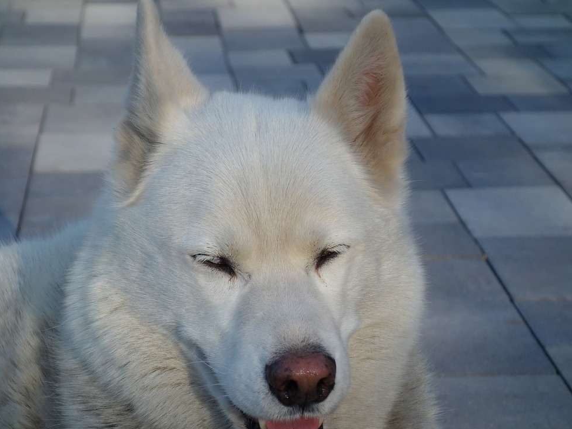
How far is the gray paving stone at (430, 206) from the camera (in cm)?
514.8
